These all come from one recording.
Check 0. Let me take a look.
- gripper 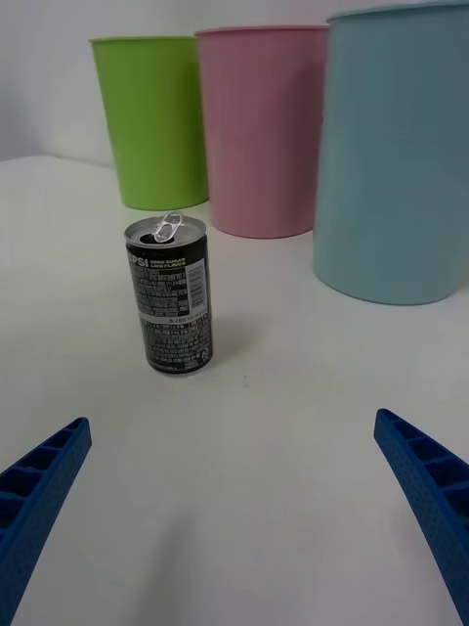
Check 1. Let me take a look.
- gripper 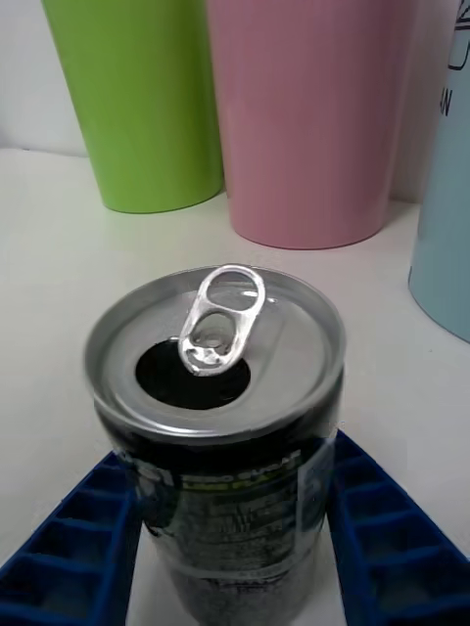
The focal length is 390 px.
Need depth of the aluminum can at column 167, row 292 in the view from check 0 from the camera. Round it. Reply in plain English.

The camera sees the aluminum can at column 167, row 292 in the view from check 0 at a depth of 0.24 metres.

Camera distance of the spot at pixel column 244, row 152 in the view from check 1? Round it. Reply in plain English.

The distance from the camera to the spot at pixel column 244, row 152 in the view from check 1 comes out to 0.30 metres.

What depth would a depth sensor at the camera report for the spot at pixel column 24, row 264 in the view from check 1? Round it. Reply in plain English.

The z-distance from the camera to the spot at pixel column 24, row 264 in the view from check 1 is 0.35 metres.

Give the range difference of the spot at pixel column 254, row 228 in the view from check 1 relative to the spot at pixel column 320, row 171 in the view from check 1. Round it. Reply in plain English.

The extra depth of the spot at pixel column 254, row 228 in the view from check 1 over the spot at pixel column 320, row 171 in the view from check 1 is 0.05 metres.

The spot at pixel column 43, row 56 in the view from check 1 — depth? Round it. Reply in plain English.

The spot at pixel column 43, row 56 in the view from check 1 lies at roughly 0.59 metres from the camera.

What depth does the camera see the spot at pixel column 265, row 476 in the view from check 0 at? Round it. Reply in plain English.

The depth of the spot at pixel column 265, row 476 in the view from check 0 is 0.21 metres.

